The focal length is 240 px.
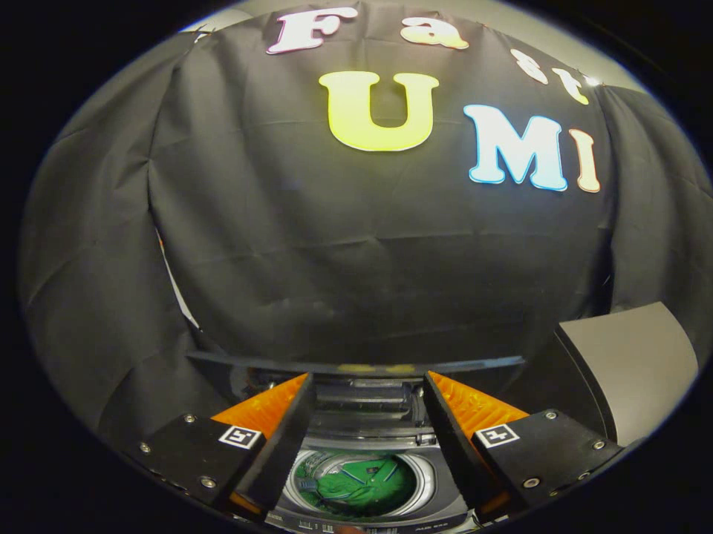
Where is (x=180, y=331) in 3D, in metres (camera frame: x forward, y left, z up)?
(0.518, 0.490, -0.195)

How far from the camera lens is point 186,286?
561 millimetres

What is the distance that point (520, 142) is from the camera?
1.703ft

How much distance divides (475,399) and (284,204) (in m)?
0.62

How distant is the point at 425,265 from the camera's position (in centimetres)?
71.0

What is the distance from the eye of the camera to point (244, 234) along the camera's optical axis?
0.58 meters

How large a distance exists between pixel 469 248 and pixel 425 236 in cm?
14.6

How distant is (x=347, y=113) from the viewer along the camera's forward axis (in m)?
0.52

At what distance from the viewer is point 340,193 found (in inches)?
24.37

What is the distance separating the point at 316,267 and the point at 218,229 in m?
0.30

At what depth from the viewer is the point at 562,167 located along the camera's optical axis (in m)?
0.52

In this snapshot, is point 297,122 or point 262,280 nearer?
point 297,122

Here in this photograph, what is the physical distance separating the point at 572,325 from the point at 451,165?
568 millimetres

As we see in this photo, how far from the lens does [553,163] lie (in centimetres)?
51.8

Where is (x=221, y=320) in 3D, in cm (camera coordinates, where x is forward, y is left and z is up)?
(63.8, 41.0, -17.7)

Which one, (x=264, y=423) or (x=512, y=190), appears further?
(x=512, y=190)
